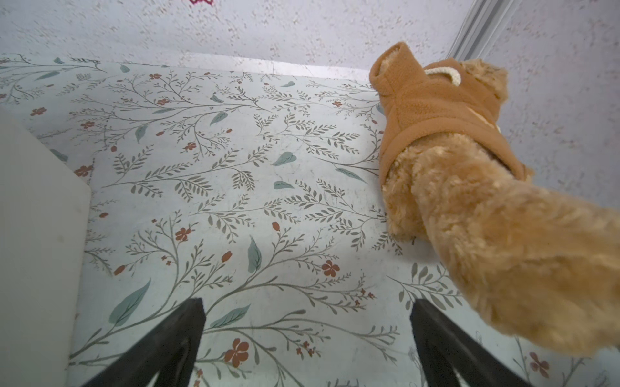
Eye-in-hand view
Figure out the distance from the fingertips to the brown teddy bear. Give it in millimeters. -> 93
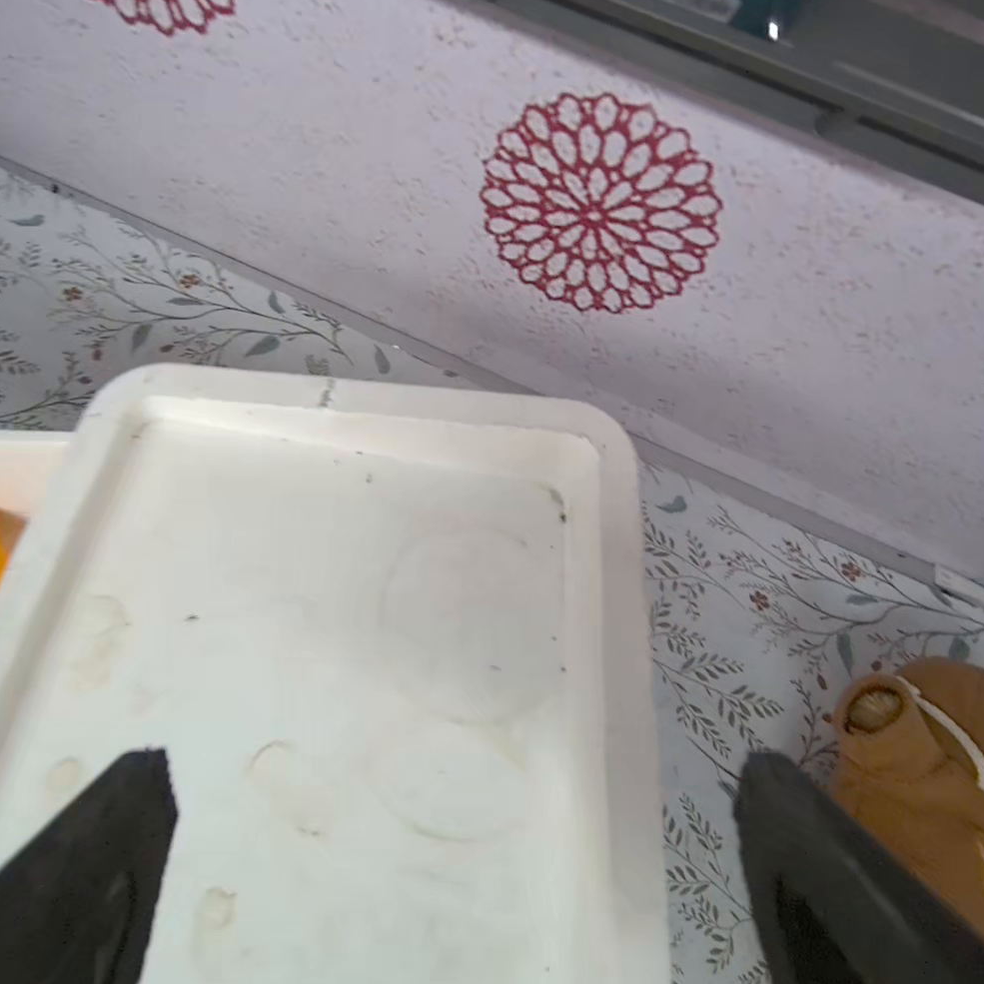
Figure out the distance from the fingertips to the brown teddy. Give it in millimeters. -> 431
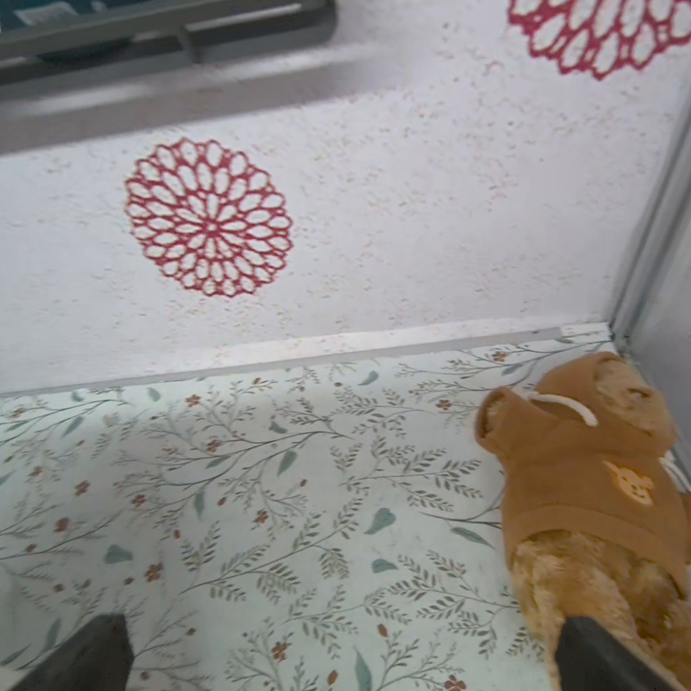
Figure out the distance from the fingertips to the brown plush bear. Give it in millimeters. -> 265
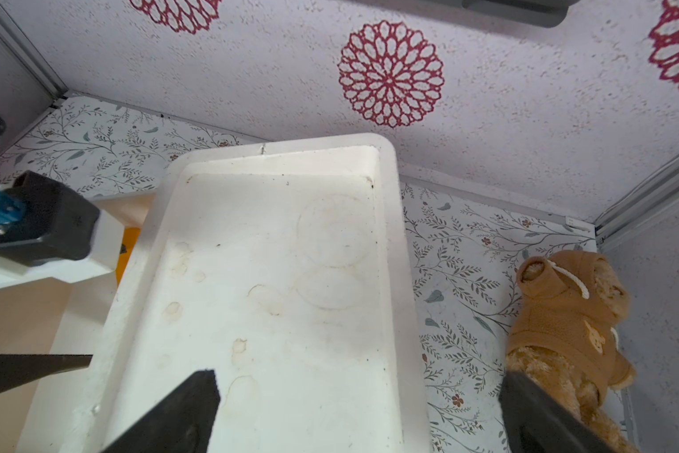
Figure out the distance from the fingertips to the brown teddy. Give it in millimeters. -> 366
